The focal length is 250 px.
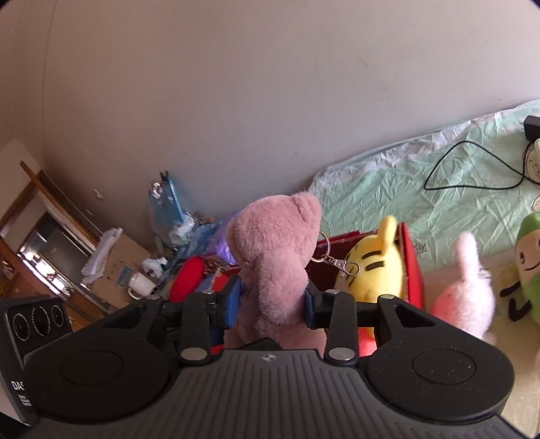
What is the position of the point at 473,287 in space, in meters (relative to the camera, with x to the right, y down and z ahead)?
(0.200, 0.067, 0.181)

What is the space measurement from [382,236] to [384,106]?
438 millimetres

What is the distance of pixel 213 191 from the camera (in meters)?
0.96

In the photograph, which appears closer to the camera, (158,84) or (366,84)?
(366,84)

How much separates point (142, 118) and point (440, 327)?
99.7cm

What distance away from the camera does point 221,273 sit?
397 mm

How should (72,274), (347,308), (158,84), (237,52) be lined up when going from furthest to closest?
(72,274) → (158,84) → (237,52) → (347,308)

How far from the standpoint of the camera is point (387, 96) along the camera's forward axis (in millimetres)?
474

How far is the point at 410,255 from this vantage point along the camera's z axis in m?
0.22

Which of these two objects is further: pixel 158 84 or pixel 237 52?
pixel 158 84

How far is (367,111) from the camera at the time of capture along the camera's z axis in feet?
1.71

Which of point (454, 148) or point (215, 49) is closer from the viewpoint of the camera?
point (454, 148)

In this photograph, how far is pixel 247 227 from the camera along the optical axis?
133mm

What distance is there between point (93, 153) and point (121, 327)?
144.5 centimetres

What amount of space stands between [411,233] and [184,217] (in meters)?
0.85

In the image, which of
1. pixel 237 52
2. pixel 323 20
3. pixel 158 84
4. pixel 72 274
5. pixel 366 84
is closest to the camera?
pixel 323 20

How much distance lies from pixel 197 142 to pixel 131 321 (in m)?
0.81

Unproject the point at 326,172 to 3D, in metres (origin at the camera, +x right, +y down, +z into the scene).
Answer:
(0.149, -0.126, 0.652)

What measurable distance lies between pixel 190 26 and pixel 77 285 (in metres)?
3.95

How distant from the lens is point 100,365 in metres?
0.04

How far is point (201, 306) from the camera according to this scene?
0.281ft

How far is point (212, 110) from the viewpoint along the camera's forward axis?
680mm

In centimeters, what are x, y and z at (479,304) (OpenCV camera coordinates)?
(20.1, 8.1, 17.0)
